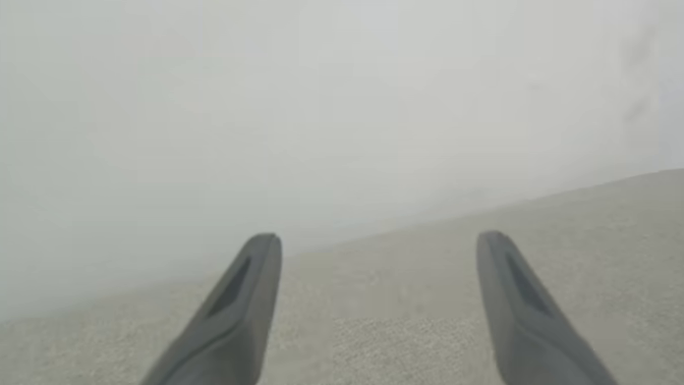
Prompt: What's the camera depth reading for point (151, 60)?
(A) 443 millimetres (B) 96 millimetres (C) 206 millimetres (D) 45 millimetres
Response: (A) 443 millimetres

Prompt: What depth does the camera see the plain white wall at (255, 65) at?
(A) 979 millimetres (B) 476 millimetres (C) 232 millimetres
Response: (B) 476 millimetres

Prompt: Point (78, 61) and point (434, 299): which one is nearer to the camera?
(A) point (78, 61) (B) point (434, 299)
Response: (B) point (434, 299)

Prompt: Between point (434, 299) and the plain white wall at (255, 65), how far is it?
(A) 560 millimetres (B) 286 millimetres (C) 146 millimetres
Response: (B) 286 millimetres

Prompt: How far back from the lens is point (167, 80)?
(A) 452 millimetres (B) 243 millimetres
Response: (A) 452 millimetres

